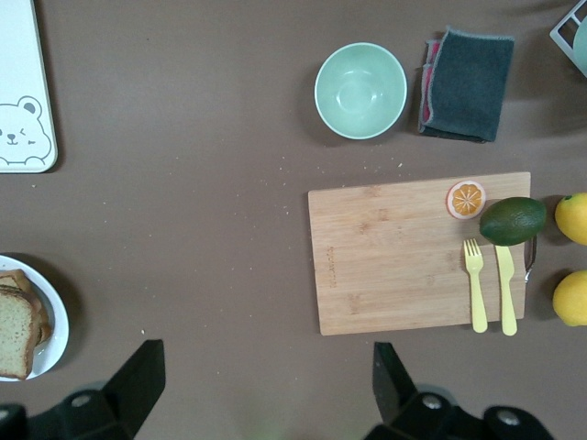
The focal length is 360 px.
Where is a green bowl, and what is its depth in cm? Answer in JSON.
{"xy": [361, 86], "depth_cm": 49.3}
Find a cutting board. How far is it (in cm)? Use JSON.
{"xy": [388, 240], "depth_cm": 54.0}
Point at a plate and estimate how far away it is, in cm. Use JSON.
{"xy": [48, 352], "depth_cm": 58.2}
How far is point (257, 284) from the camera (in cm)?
57.7
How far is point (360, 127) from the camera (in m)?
0.49
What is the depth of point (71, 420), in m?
0.10
